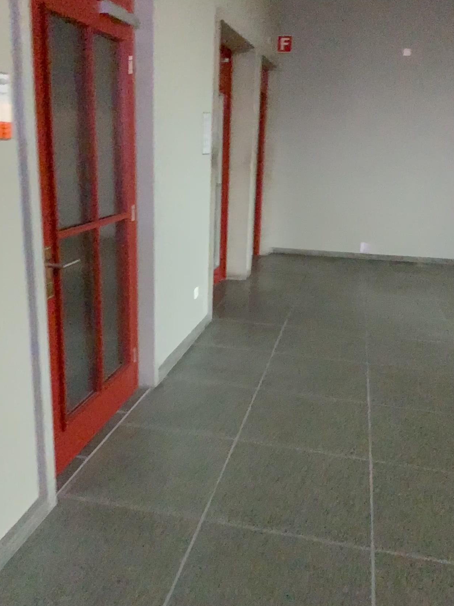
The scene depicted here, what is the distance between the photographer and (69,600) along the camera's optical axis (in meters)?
1.98

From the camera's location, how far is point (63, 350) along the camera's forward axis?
9.12 ft

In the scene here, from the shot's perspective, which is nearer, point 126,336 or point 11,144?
point 11,144

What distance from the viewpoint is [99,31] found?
269 centimetres

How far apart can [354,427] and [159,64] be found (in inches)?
94.1

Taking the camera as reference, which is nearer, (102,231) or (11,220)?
(11,220)

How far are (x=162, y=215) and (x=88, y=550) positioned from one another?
2.08m

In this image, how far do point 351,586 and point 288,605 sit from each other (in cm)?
25

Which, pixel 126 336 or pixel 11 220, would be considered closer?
pixel 11 220

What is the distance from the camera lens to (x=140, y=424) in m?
3.20

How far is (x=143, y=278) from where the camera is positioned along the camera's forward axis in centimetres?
344

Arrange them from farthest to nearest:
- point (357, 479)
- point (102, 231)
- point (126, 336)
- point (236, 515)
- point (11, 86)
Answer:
point (126, 336) > point (102, 231) > point (357, 479) > point (236, 515) > point (11, 86)

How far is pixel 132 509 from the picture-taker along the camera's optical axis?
2.46 m

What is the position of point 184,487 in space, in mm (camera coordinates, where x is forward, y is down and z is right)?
(2627, 829, -192)

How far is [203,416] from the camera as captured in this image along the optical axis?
3.31 meters

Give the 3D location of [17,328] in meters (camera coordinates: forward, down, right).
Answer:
(2.12, 0.09, -0.77)

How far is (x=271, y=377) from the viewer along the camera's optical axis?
387cm

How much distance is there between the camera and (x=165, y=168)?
3.68m

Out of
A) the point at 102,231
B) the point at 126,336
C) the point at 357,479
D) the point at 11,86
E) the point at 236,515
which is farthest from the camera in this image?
the point at 126,336

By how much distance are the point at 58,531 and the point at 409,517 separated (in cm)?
145

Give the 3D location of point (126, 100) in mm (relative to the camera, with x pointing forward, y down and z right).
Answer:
(3085, -1081, -535)

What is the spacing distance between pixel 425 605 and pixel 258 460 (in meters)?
1.04

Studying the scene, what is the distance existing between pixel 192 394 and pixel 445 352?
6.77ft
